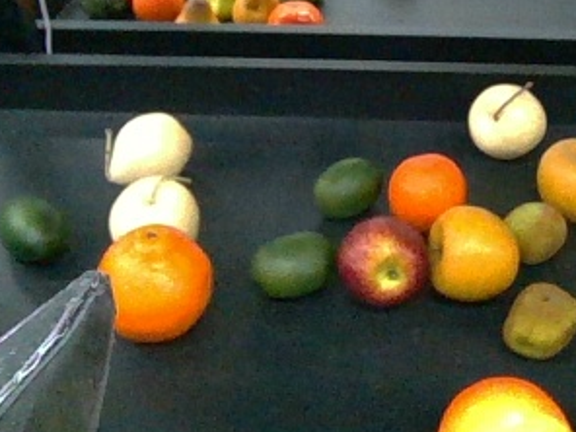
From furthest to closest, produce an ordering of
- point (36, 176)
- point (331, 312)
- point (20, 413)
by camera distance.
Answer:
point (36, 176)
point (331, 312)
point (20, 413)

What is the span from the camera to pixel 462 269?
0.69m

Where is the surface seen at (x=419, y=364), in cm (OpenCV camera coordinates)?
(11.1, 12.4, 65.9)

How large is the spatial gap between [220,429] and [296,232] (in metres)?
0.25

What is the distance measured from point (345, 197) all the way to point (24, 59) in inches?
19.86

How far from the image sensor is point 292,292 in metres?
0.72

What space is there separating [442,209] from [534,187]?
0.15 meters

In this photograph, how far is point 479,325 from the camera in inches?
27.06

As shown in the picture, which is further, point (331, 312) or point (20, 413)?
point (331, 312)

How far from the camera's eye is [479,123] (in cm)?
89.0

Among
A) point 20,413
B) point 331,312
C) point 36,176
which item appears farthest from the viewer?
point 36,176

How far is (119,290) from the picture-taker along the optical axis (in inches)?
26.46

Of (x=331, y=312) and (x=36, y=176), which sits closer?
(x=331, y=312)

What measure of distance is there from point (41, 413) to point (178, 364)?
61.0cm

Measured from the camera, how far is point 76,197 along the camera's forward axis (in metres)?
0.90

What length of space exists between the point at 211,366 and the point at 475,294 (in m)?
0.24

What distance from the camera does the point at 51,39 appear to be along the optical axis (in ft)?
3.51

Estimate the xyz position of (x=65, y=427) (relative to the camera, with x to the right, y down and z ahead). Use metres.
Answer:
(-0.025, 0.023, 0.093)

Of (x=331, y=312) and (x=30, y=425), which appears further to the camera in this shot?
(x=331, y=312)

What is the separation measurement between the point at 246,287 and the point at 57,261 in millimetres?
198

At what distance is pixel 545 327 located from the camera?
640mm

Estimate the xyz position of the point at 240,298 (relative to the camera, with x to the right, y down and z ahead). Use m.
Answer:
(-0.043, 0.075, 0.742)

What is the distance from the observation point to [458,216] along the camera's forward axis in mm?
715
